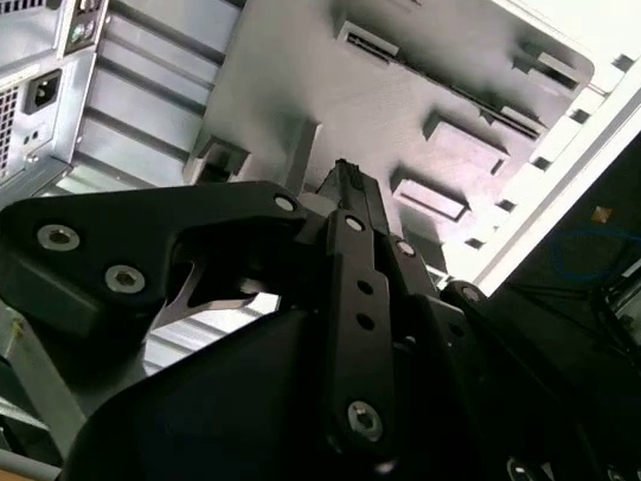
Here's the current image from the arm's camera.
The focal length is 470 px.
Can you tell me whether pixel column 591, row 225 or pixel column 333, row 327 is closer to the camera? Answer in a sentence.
Checking pixel column 591, row 225 against pixel column 333, row 327, the one with less depth is pixel column 333, row 327.
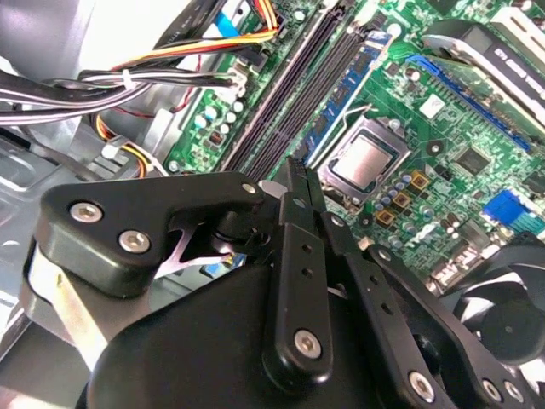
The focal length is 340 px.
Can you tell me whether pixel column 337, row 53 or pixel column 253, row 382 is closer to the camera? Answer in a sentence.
Checking pixel column 337, row 53 against pixel column 253, row 382, the one with less depth is pixel column 253, row 382.
